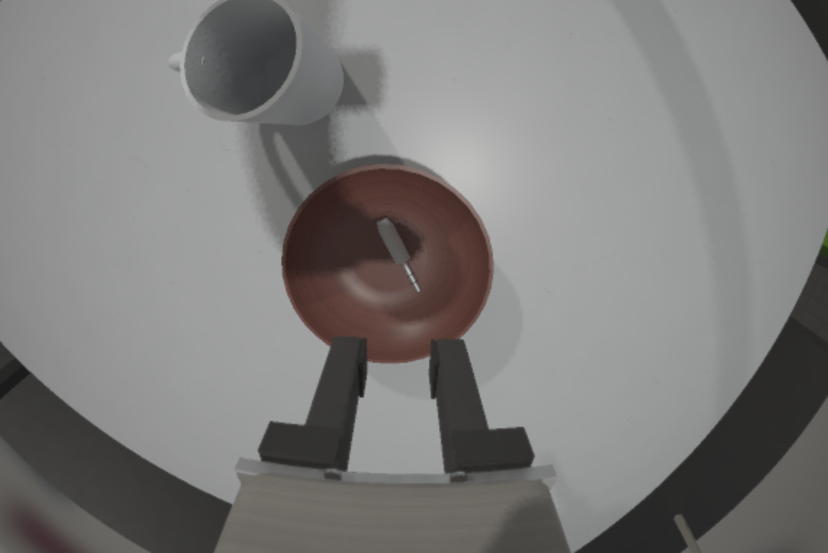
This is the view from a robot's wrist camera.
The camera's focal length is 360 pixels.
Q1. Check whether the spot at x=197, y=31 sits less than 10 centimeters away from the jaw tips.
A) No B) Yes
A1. A

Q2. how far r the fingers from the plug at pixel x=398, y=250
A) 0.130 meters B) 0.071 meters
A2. A

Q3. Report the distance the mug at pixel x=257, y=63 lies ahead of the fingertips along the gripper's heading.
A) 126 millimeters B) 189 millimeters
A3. A

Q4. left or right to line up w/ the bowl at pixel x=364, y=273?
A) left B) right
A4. A

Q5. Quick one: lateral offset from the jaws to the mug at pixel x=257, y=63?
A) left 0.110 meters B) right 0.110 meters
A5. A

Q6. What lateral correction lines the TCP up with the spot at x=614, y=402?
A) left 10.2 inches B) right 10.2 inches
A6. B

